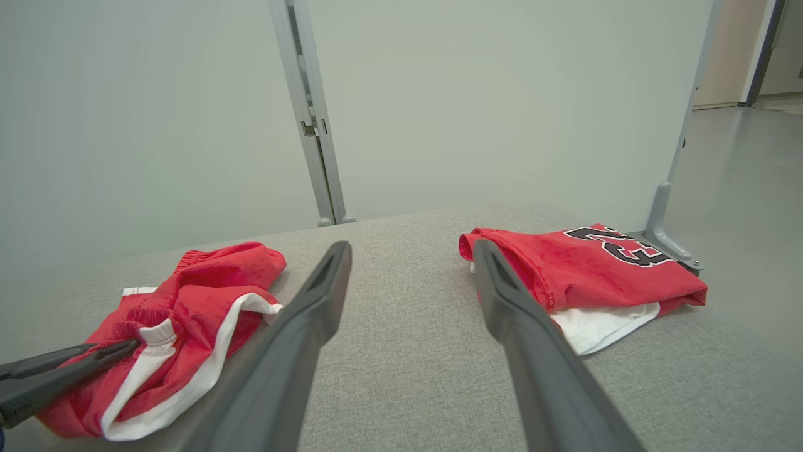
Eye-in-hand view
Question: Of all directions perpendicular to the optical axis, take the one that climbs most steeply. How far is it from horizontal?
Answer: about 60°

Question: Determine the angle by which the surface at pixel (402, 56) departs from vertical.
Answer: about 6°

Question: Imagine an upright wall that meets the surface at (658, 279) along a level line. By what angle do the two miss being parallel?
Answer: about 85°

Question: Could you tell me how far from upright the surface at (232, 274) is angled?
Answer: about 23°

